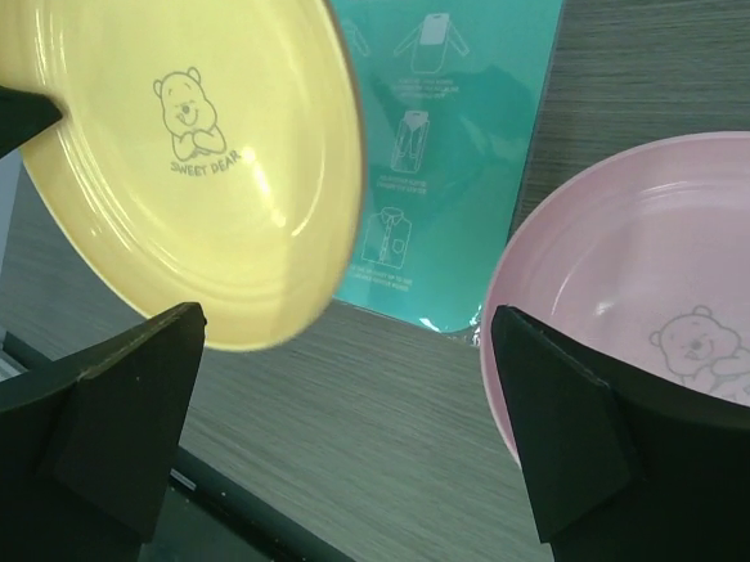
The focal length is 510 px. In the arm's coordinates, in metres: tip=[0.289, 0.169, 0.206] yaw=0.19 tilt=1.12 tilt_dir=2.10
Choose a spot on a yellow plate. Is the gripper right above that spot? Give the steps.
Yellow plate: pixel (200, 172)
Going straight down, the gripper lands at: (524, 320)
Error right in the image ≈ -0.090 m
Error up in the image ≈ 0.062 m
Image right, in the arm's axes = (cos(yaw), sin(yaw)) = (cos(0.19), sin(0.19)) = (0.982, 0.189)
Image up, in the arm's axes = (-sin(yaw), cos(yaw)) = (-0.189, 0.982)
Move = error right · image right + error up · image up = -0.090 · (0.982, 0.189) + 0.062 · (-0.189, 0.982) = (-0.100, 0.044) m
Target = tip + move = (0.289, 0.169) + (-0.100, 0.044) = (0.189, 0.213) m
Length of the move = √((-0.100)² + 0.044²) = 0.109 m
Lined up (within 0.02 m)? 0.109 ≥ 0.02, so no
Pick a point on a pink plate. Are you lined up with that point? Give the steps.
Pink plate: pixel (640, 259)
Going straight down, the gripper lands at: (524, 320)
Error right in the image ≈ 0.067 m
Error up in the image ≈ 0.030 m
Image right, in the arm's axes = (cos(yaw), sin(yaw)) = (cos(0.19), sin(0.19)) = (0.982, 0.189)
Image up, in the arm's axes = (-sin(yaw), cos(yaw)) = (-0.189, 0.982)
Move = error right · image right + error up · image up = 0.067 · (0.982, 0.189) + 0.030 · (-0.189, 0.982) = (0.060, 0.042) m
Target = tip + move = (0.289, 0.169) + (0.060, 0.042) = (0.349, 0.211) m
Length of the move = √(0.060² + 0.042²) = 0.073 m
Lined up (within 0.02 m)? 0.073 ≥ 0.02, so no
